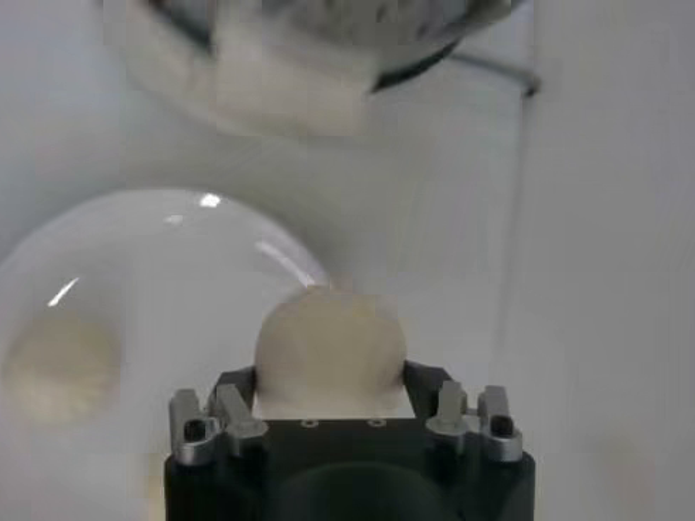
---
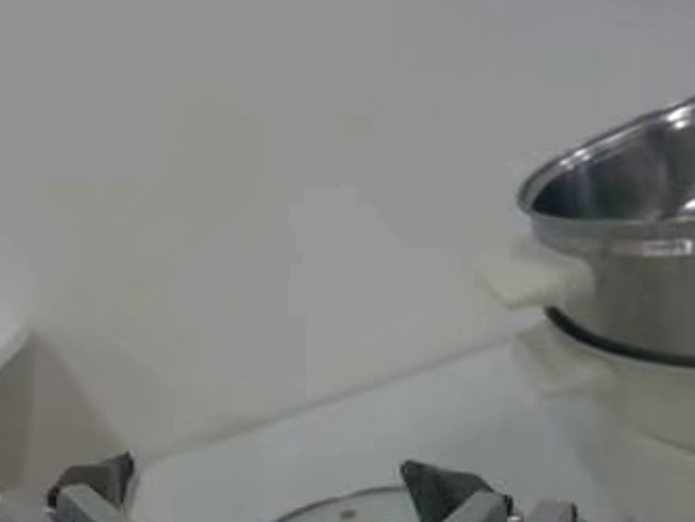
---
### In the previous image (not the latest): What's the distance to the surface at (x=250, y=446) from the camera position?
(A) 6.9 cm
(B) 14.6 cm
(B) 14.6 cm

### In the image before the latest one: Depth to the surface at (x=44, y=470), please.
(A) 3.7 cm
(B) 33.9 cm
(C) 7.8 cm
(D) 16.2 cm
(B) 33.9 cm

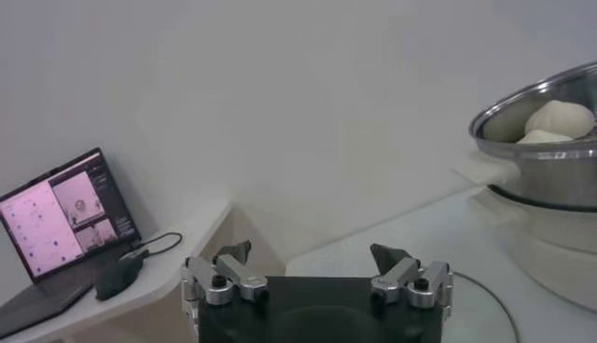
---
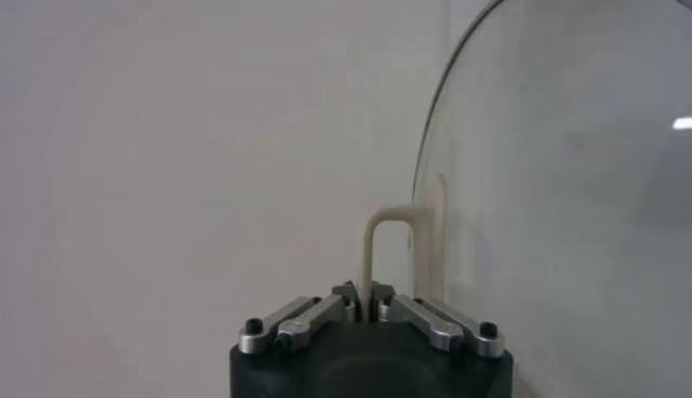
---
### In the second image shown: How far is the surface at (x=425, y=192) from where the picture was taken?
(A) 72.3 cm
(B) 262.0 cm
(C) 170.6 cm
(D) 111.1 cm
(A) 72.3 cm

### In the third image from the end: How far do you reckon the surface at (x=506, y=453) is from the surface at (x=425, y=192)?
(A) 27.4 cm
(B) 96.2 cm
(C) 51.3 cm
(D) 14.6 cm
(A) 27.4 cm

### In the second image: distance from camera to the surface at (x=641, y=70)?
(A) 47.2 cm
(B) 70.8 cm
(B) 70.8 cm

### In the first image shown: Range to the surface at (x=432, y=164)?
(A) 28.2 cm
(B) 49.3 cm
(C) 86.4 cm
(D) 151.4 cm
(B) 49.3 cm

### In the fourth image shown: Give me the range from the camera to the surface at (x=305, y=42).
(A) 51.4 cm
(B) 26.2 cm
(A) 51.4 cm

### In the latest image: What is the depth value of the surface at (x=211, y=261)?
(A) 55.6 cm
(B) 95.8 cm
(A) 55.6 cm

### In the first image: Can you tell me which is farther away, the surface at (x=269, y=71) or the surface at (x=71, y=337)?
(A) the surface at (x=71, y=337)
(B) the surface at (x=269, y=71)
(A) the surface at (x=71, y=337)

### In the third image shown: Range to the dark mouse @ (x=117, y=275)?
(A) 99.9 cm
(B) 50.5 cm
(B) 50.5 cm

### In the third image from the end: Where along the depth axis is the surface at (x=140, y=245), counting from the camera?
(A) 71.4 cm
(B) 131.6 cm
(A) 71.4 cm

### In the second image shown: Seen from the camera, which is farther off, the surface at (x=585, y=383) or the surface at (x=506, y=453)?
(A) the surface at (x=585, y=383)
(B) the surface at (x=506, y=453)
(B) the surface at (x=506, y=453)

